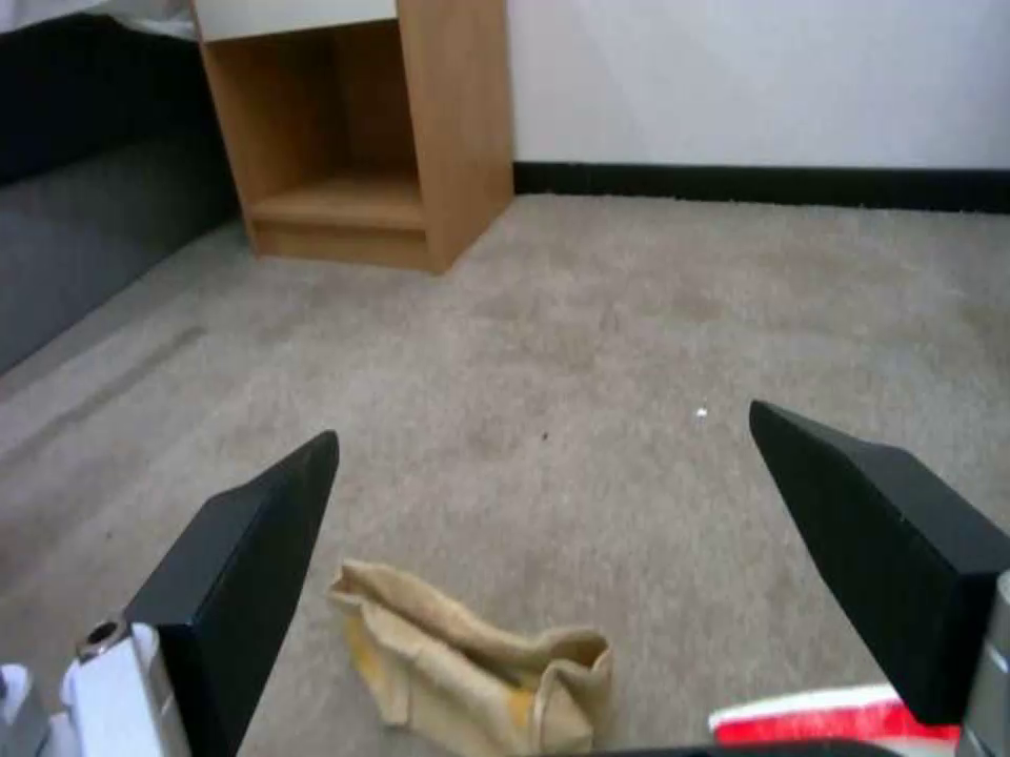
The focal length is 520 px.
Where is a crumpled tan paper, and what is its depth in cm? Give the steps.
Position in the image: (473, 674)
Endpoints: (346, 636), (608, 718)
Apparent size = √((608 - 346)² + (718 - 636)²) = 275 px
True size ≈ 16.8 cm
Distance from the camera = focal length × true size / apparent size = 520 × 16.8 / 275 = 31.8 cm
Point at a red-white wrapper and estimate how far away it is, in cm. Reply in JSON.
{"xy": [832, 715], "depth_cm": 27.9}
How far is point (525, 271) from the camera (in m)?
0.778
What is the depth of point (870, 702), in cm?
28.0
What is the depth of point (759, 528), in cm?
40.2
